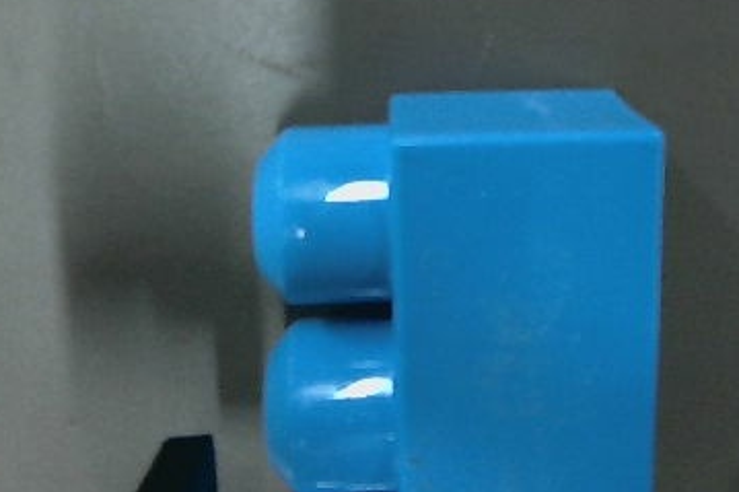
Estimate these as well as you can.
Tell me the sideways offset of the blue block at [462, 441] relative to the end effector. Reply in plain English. I'd say 0.9 centimeters left.
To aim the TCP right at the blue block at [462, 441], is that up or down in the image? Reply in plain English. It's up.
